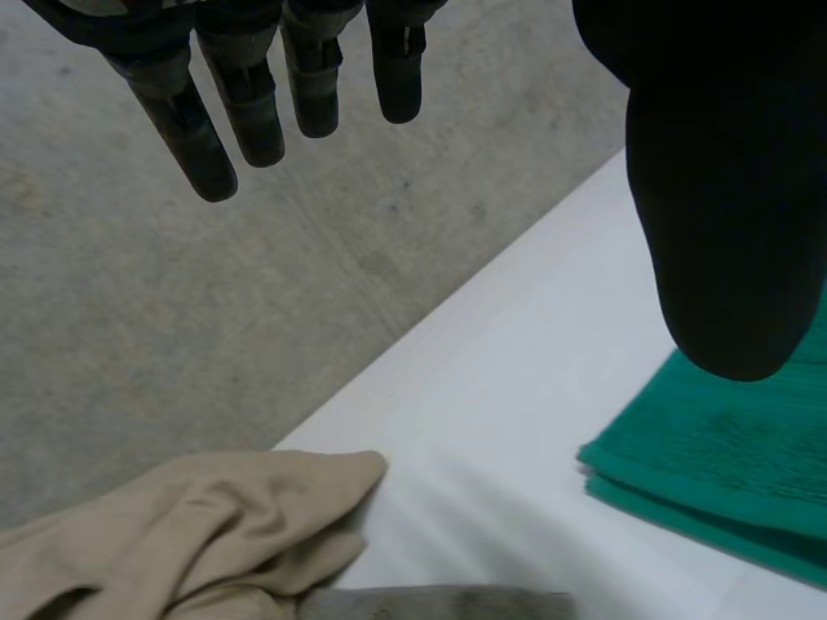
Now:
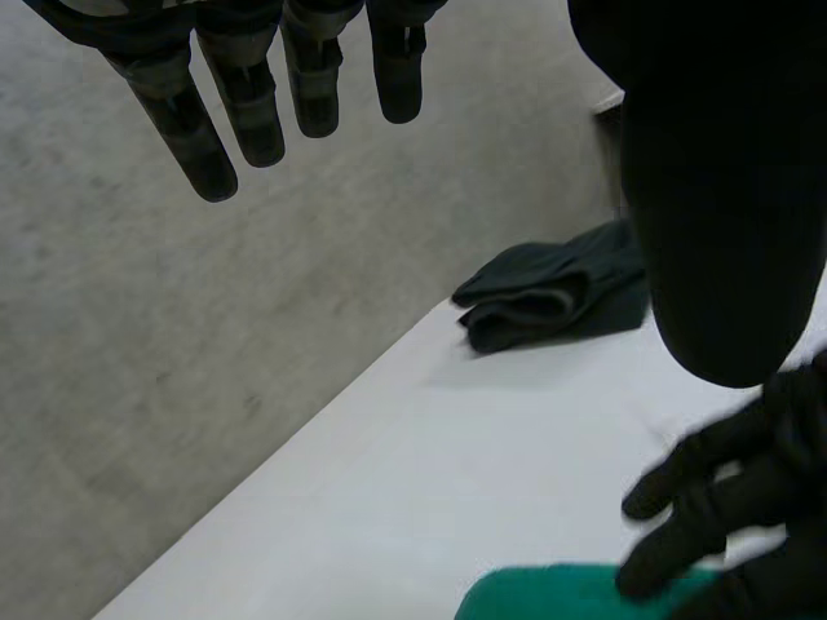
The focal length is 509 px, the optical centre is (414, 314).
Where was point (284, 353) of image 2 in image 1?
[505, 166]
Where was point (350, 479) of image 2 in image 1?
[579, 254]
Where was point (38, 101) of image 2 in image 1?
out of view
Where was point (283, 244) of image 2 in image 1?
[501, 60]
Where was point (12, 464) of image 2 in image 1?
[312, 244]
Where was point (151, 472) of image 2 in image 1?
[404, 261]
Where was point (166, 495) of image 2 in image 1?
[415, 280]
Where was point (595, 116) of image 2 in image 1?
out of view
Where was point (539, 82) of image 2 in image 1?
out of view
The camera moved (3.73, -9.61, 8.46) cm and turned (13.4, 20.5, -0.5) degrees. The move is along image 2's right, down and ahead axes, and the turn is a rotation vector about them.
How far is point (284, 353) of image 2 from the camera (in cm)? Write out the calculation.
Same point in image 1: (505, 166)
Lens distortion: small
Without the rotation = (505, 166) rotated by (-13.4, -20.5, 0.5) degrees = (321, 290)
Shift in y = 290 − 353 = -63 px
Pixels from centre = 290 − 314 = -24 px
Depth = (focal length × move down − pixels from centre × move ahead) / shift = (509 × (-9.61) − (-24) × 8.46) / (-63) = (-4891.49 − (-203.04)) / (-63) = -4688.45 / (-63) = 74.4 cm
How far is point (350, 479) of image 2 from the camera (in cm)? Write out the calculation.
Same point in image 1: (579, 254)
Lens distortion: small
Without the rotation = (579, 254) rotated by (-13.4, -20.5, 0.5) degrees = (391, 375)
Shift in y = 375 − 479 = -104 px
Pixels from centre = 375 − 314 = 61 px
Depth = (focal length × move down − pixels from centre × move ahead) / shift = (509 × (-9.61) − 61 × 8.46) / (-104) = (-4891.49 − 516.06) / (-104) = -5407.55 / (-104) = 52.0 cm
